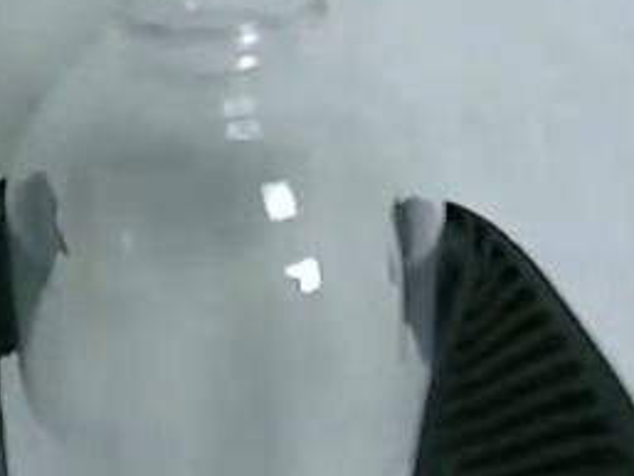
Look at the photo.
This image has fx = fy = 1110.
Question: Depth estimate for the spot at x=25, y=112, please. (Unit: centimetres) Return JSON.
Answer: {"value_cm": 14.8}

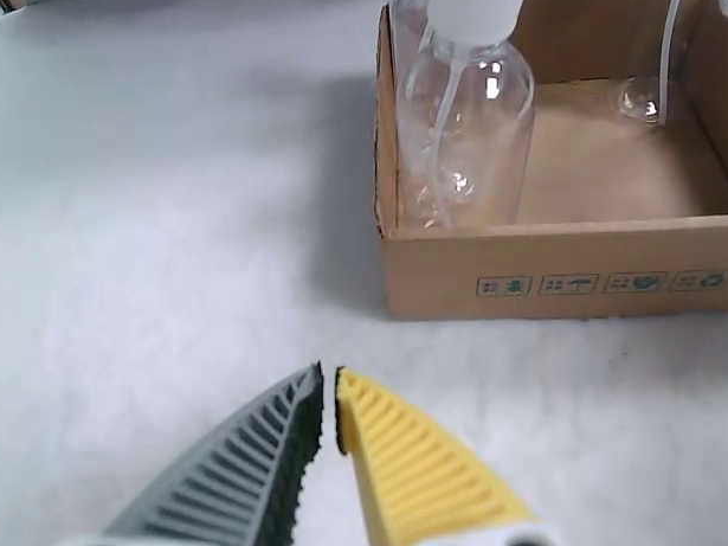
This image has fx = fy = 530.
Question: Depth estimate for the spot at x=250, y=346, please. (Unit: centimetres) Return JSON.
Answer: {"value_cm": 25.0}

